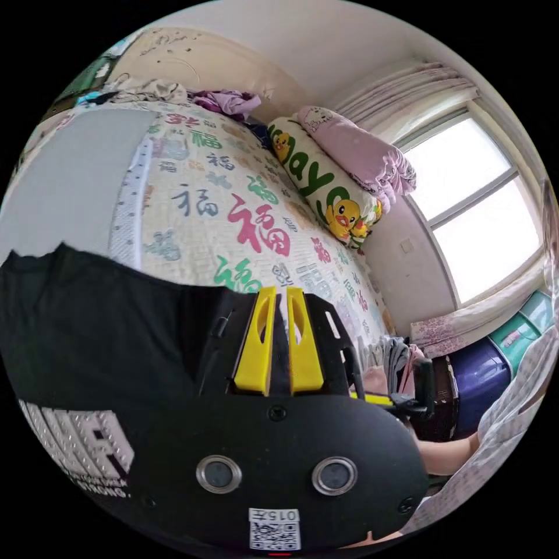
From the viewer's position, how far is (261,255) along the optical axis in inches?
19.62

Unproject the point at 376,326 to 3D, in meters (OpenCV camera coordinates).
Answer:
(0.655, 0.280, 1.002)

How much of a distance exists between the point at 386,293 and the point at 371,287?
29.5 cm

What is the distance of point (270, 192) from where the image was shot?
74.7 centimetres

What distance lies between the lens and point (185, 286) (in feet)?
1.003

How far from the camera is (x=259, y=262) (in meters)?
0.479

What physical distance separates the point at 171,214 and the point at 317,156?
96.3cm

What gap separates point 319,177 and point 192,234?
2.819 ft

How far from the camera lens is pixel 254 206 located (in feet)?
1.942

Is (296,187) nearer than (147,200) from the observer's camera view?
No

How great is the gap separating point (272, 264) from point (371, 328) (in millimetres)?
780

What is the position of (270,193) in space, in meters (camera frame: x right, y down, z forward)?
(-0.056, -0.464, 0.744)

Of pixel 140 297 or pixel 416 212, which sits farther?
pixel 416 212

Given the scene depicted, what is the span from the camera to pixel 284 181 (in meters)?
0.955

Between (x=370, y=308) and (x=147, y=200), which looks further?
(x=370, y=308)

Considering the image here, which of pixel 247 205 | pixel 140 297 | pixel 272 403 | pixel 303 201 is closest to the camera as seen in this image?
pixel 272 403

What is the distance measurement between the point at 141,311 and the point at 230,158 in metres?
0.807

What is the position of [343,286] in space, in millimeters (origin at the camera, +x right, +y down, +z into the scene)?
(330, 5, 841)

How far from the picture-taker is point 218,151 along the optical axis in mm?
610

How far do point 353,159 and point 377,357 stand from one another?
104.5 cm

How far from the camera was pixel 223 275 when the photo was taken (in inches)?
14.85

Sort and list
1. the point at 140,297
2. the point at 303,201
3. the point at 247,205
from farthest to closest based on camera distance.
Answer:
1. the point at 303,201
2. the point at 247,205
3. the point at 140,297

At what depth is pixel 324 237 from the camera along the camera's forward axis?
95.4 cm
